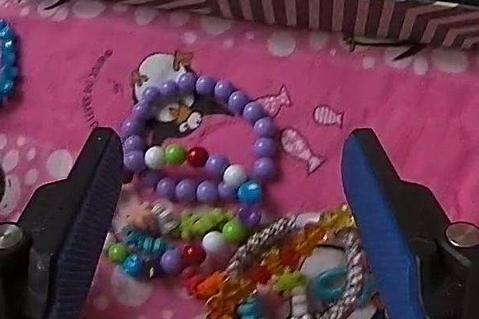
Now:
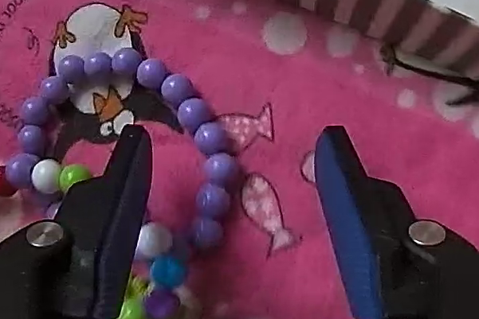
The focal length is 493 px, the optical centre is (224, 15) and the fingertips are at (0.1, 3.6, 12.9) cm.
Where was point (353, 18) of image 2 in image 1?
[320, 22]
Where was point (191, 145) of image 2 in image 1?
[242, 120]
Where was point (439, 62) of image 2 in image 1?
[382, 35]
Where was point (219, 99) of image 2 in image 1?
[252, 90]
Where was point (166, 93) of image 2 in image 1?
[217, 94]
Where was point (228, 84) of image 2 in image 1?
[255, 81]
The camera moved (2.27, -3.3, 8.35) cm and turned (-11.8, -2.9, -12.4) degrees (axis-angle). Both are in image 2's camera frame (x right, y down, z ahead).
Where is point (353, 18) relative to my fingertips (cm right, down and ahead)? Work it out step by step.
Match in image 1: (320, 22)
Lens distortion: small
Corrected for the turn = (320, 22) rotated by (11.8, 2.9, 12.4) degrees = (355, -56)
Parallax in y = -56 - 18 = -74 px
Pixels from centre = -56 - 15 = -71 px
Depth = (focal length · move down - pixels from centre · move ahead) / parallax = (493 · (-3.3) - (-71) · 8.35) / (-74) = (-1626.9 - (-592.85)) / (-74) = -1034.05 / (-74) = 14.0 cm
Right of the camera = (x - centre x) · depth / focal length = (353 - 224) · 14.0 / 493 = 3.7 cm
Down from the camera = (y - centre y) · depth / focal length = (18 - 15) · 14.0 / 493 = 0.1 cm
From the fingertips = (right, down, depth) - fingertips = (3.7, 0.1, 14.0) - (0.1, 3.6, 12.9) = (3.6, -3.5, 1.1) cm
If I closed now, would that point be between the fingertips? no
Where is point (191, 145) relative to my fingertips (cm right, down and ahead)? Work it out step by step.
Match in image 1: (242, 120)
Lens distortion: small
Corrected for the turn = (242, 120) rotated by (11.8, 2.9, 12.4) degrees = (255, 22)
Parallax in y = 22 - 145 = -123 px
Pixels from centre = 22 - 15 = 7 px
Depth = (focal length · move down - pixels from centre · move ahead) / parallax = (493 · (-3.3) - 7 · 8.35) / (-123) = (-1626.9 - 58.45) / (-123) = -1685.35 / (-123) = 13.7 cm
Right of the camera = (x - centre x) · depth / focal length = (191 - 224) · 13.7 / 493 = -0.9 cm
Down from the camera = (y - centre y) · depth / focal length = (145 - 15) · 13.7 / 493 = 3.6 cm
From the fingertips = (right, down, depth) - fingertips = (-0.9, 3.6, 13.7) - (0.1, 3.6, 12.9) = (-1.0, 0.0, 0.8) cm
If I closed now, would that point be between the fingertips? maybe
